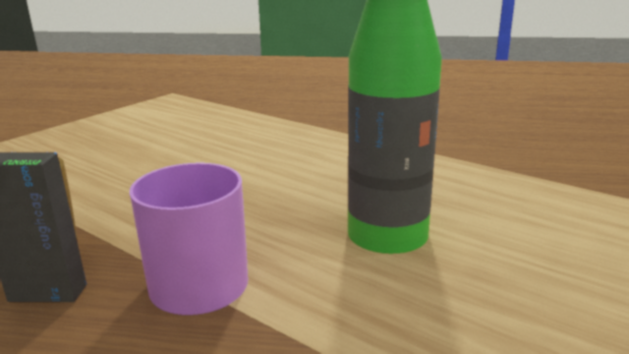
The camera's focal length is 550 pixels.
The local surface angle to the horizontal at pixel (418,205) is 90 degrees.
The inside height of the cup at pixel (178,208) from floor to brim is 4.8 cm.
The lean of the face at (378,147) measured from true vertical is 0 degrees.
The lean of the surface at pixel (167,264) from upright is 1 degree.
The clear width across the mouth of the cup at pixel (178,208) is 4.4 cm.
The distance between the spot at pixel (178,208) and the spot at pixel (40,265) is 7.2 cm.
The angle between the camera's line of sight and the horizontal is 24 degrees.
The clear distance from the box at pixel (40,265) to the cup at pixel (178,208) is 2.8 cm.
